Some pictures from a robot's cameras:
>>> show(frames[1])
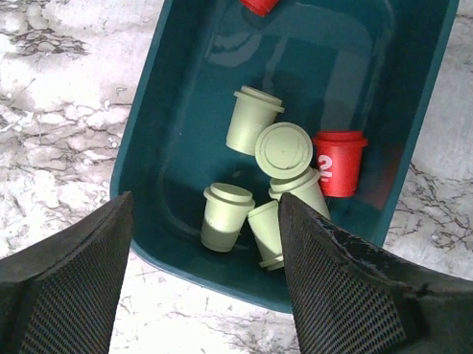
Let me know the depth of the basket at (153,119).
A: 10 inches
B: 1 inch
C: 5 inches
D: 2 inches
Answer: A
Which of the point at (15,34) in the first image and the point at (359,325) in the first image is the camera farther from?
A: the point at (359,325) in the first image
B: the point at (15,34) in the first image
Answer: B
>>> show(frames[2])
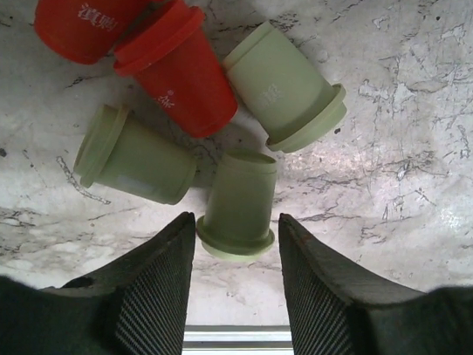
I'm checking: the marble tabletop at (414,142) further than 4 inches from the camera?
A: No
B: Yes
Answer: B
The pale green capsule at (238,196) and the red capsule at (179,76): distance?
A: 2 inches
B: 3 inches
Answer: A
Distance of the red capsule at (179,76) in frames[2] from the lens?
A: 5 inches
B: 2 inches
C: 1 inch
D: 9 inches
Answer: A
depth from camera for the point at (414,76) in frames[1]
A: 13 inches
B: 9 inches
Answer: B
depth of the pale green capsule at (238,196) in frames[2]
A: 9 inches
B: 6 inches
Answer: B
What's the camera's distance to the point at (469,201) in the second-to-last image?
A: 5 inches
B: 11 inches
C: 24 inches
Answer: B
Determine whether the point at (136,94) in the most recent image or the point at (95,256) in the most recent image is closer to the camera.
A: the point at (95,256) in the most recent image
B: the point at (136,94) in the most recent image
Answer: B
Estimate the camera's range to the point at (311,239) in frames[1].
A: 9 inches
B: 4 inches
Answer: B
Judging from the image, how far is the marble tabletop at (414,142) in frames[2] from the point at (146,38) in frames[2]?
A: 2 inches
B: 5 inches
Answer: B
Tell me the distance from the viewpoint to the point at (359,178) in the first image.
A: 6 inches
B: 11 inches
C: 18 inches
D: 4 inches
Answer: B
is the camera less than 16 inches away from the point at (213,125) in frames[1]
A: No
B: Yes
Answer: B
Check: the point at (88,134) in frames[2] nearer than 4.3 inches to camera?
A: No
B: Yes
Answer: A
